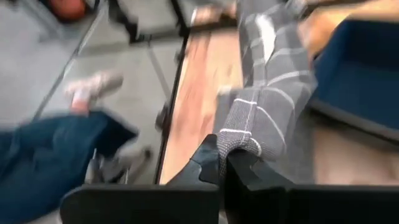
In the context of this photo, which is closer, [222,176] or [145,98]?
[222,176]

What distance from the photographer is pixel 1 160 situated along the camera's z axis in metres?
0.715

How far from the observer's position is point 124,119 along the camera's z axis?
1.660 meters

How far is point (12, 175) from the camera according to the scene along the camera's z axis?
2.333 feet

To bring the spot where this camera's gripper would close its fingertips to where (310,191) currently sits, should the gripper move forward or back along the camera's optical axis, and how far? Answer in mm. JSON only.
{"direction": "back", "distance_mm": 75}

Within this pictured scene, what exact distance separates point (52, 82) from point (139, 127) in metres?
1.441

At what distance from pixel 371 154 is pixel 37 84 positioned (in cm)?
295.3

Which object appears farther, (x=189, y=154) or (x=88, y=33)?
(x=88, y=33)

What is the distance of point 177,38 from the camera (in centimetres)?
86.6

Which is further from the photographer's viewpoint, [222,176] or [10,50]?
[10,50]

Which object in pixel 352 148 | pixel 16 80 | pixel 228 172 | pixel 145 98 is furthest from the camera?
pixel 16 80

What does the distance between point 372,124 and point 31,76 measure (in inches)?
125.07

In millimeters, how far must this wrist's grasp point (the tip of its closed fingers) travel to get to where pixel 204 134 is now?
485

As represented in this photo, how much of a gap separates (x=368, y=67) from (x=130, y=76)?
1.806 metres

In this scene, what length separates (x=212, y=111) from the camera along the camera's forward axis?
62.5cm

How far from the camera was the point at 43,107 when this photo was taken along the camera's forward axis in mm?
2041

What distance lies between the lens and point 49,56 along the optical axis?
257.5 cm

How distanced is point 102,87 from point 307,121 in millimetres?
733

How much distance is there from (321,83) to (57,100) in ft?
7.671

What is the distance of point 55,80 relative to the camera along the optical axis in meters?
2.236

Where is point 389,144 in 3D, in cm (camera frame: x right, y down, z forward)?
(42.7, 7.5, 44.6)

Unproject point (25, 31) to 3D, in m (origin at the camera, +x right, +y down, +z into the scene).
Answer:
(-2.716, -1.260, 3.115)

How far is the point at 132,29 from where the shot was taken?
2.806 ft

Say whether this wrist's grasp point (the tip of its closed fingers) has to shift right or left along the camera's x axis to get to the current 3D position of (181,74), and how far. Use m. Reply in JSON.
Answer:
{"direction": "left", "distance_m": 0.075}

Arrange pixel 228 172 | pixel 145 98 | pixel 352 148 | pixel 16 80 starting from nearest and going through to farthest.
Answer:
pixel 228 172 < pixel 352 148 < pixel 145 98 < pixel 16 80

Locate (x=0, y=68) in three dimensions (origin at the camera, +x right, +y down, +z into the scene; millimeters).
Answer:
(-2682, -585, 2703)

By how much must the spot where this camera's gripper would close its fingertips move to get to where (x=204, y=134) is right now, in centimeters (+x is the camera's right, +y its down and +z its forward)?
(0.4, 5.0, 48.2)
